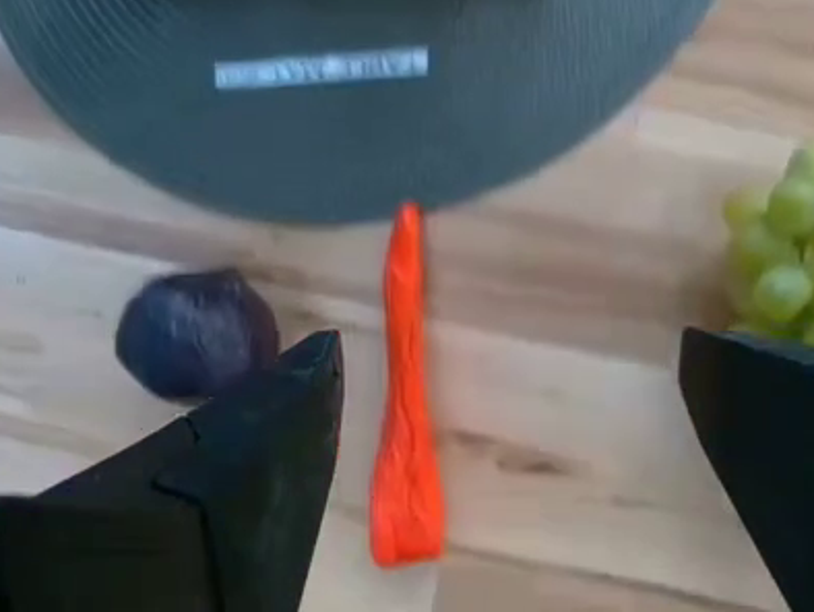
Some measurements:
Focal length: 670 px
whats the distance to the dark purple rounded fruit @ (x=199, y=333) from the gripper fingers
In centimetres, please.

approx. 18 centimetres

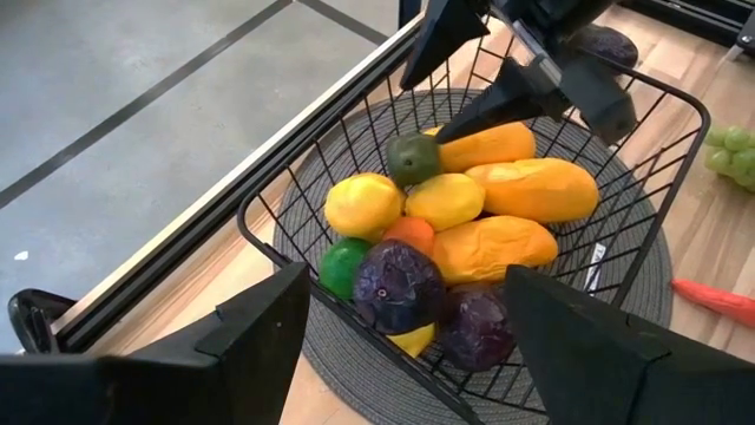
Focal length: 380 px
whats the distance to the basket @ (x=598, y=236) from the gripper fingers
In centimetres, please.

approx. 32 centimetres

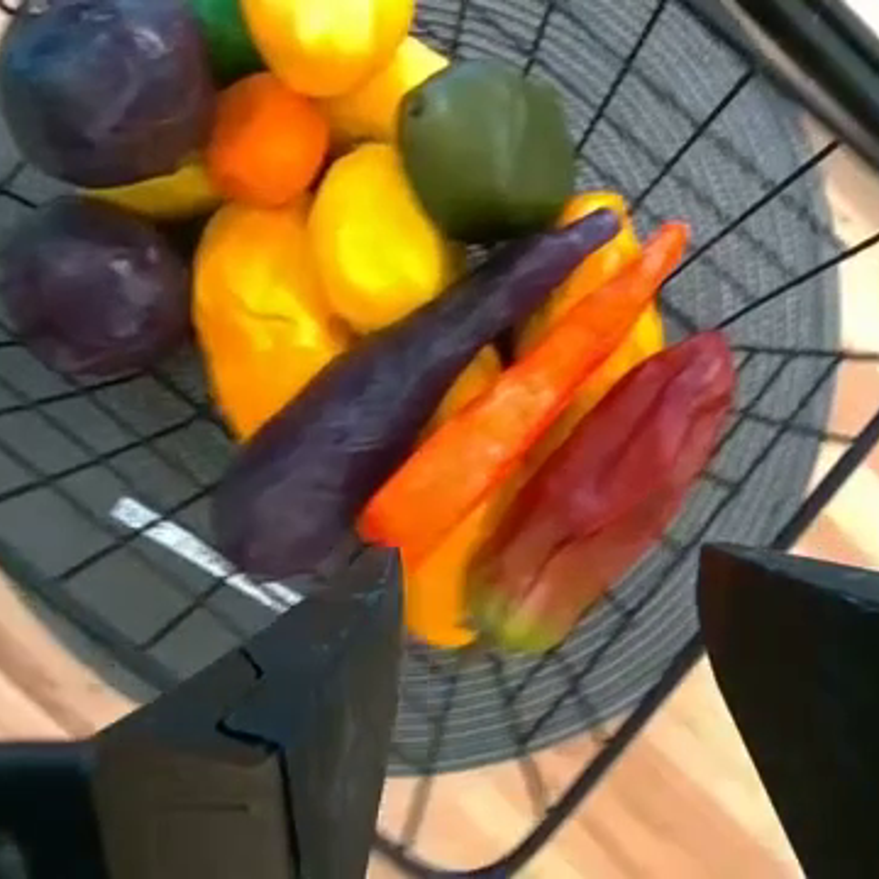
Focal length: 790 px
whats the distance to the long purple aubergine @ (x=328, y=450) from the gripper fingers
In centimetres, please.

approx. 14 centimetres

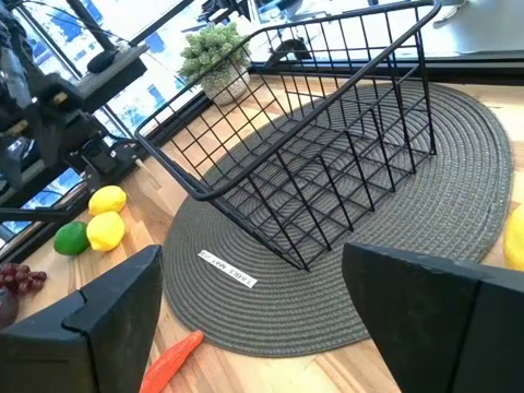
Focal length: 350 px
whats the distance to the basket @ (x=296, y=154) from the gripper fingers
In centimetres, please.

approx. 35 centimetres

